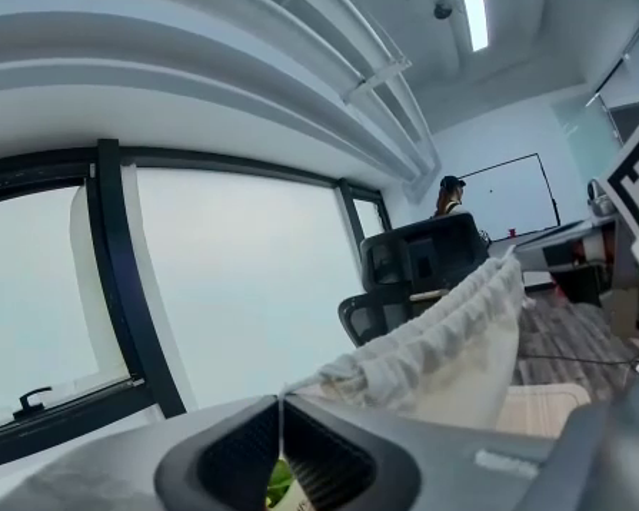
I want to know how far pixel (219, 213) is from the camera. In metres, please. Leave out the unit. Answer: 0.933
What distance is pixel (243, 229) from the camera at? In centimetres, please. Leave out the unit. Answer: 102.2
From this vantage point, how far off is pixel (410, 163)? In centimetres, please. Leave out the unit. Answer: 261.4
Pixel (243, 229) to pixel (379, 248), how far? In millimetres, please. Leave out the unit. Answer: 706
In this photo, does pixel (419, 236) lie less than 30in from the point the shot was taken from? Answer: yes
